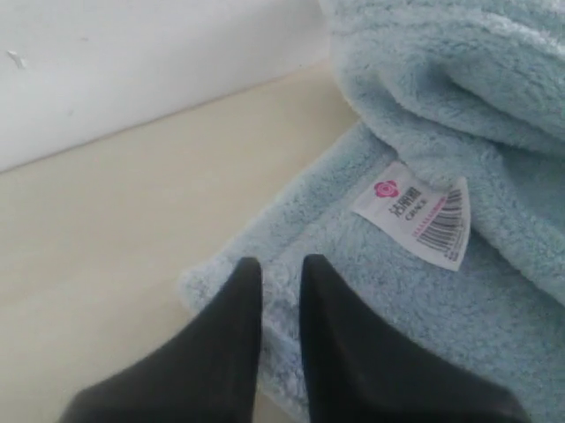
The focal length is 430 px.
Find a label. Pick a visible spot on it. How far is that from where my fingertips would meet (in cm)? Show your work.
Where the fingertips would meet: at (286, 307), depth ≈ 12.0 cm
Label: at (426, 219), depth ≈ 15.0 cm
Ahead = object depth - fingertip depth = 15.0 - 12.0 = 3.0 cm
Right of the fingertips ≈ 4.8 cm
Down from the fingertips ≈ -2.2 cm
Total distance = sqrt(ahead^2 + right^2 + down^2) = sqrt(3.0^2 + 4.8^2 + (-2.2)^2) = 6.1 cm
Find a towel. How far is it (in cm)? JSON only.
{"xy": [454, 84], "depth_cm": 13.4}
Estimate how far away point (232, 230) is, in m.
0.165
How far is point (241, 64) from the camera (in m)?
0.197
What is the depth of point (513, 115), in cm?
13.1
